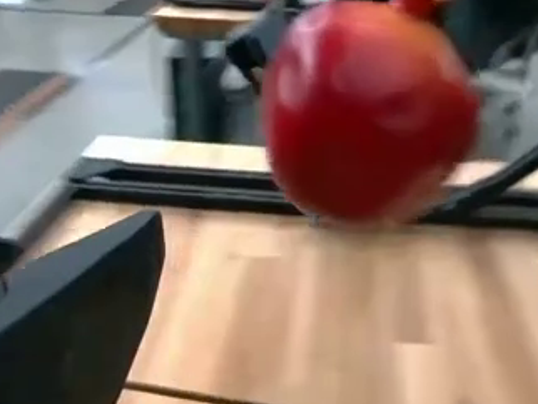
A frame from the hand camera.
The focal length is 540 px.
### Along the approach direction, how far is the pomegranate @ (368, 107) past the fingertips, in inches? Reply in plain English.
The approach depth from the fingertips to the pomegranate @ (368, 107) is about 2.6 in.

